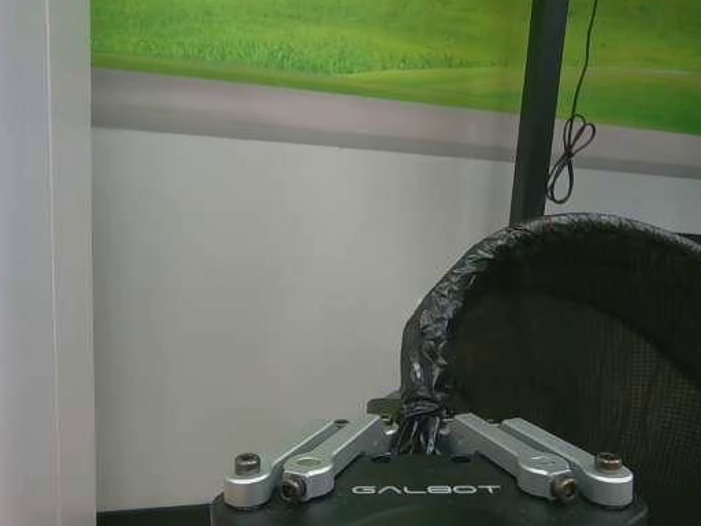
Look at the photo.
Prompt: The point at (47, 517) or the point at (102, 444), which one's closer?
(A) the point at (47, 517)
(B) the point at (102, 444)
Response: (A)

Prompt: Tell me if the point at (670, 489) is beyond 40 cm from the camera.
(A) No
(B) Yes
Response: (A)

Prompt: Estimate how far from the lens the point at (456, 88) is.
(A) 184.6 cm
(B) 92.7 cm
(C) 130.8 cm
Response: (B)

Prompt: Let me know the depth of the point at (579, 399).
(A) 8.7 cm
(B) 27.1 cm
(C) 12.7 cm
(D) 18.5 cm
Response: (B)

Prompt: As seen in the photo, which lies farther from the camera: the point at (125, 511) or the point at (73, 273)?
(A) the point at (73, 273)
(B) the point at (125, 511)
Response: (B)

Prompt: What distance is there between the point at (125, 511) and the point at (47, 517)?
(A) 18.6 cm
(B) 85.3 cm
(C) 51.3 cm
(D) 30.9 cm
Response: (C)

